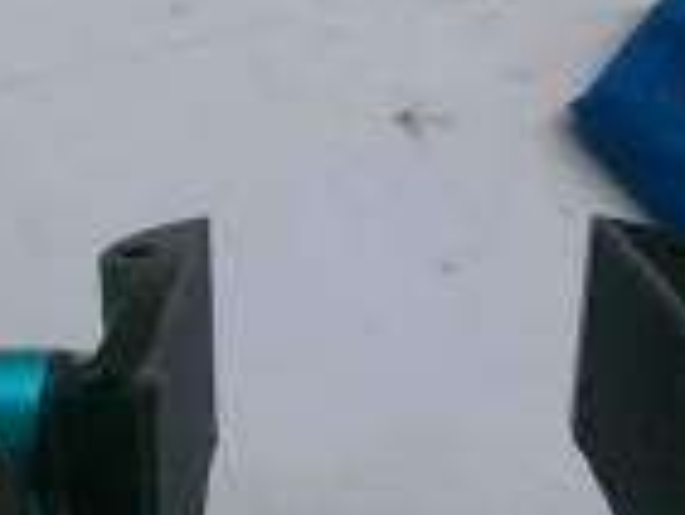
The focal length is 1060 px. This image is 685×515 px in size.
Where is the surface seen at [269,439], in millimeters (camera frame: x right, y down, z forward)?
(-11, 28, 163)

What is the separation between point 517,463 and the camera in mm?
175

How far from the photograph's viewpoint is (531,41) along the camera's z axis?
0.275m

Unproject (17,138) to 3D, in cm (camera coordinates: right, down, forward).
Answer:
(-6.0, -2.2, 19.3)

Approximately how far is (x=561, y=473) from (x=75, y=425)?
11.6cm

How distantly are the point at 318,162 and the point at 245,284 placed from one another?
40 mm

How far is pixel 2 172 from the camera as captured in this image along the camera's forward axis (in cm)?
18.6

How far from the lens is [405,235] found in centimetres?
20.7

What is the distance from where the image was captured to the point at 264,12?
248 millimetres

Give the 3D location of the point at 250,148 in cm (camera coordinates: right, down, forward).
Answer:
(-1.9, -2.2, 21.1)

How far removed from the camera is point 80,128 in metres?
0.200

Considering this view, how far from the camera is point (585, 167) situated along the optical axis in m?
0.242

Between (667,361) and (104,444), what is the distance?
48 millimetres

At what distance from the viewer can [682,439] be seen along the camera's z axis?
0.291 ft

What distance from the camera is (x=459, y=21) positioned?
27.1 cm
